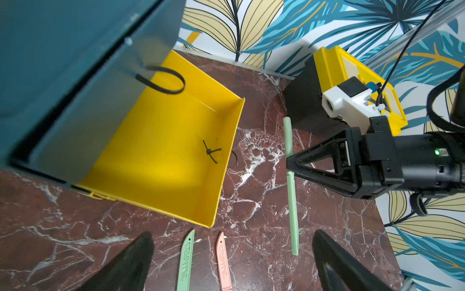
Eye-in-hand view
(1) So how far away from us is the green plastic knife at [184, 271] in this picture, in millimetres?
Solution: 264
